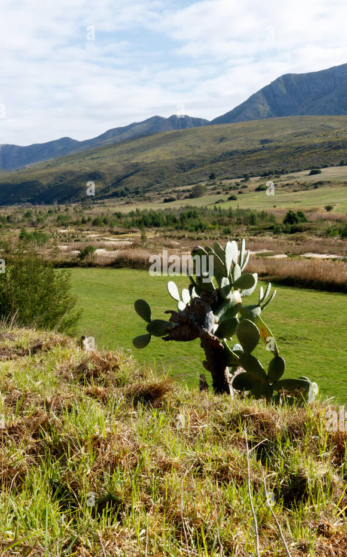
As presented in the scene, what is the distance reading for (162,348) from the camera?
907 centimetres

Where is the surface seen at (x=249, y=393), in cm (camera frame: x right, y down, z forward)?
(70, 106, 443)

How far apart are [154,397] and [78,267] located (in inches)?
781

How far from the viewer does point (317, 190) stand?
6945 cm

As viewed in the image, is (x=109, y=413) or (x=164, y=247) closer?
(x=109, y=413)

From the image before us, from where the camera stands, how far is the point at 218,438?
2902 millimetres

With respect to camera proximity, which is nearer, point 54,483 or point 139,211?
point 54,483

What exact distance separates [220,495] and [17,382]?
2098 mm

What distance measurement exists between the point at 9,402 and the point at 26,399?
0.42ft

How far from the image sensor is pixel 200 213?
52.7 metres

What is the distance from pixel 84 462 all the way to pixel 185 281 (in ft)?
51.3

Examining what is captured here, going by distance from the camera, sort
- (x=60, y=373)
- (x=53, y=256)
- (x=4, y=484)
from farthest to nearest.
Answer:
(x=53, y=256)
(x=60, y=373)
(x=4, y=484)

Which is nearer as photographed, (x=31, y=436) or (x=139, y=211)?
(x=31, y=436)

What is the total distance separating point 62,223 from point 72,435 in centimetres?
5930

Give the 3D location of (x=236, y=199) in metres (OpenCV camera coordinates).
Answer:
(9.37, -11.63, 72.10)

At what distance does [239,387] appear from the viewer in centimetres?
425

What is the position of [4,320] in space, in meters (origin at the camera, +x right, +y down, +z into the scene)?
(-3.20, 0.79, 9.21)

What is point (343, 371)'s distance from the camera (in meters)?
7.41

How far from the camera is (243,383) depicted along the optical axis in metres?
4.23

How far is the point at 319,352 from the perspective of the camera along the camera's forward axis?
28.1ft

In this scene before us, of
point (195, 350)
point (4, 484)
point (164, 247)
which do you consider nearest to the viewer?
point (4, 484)

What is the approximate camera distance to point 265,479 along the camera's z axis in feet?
7.53

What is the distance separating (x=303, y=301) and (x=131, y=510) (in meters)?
12.3
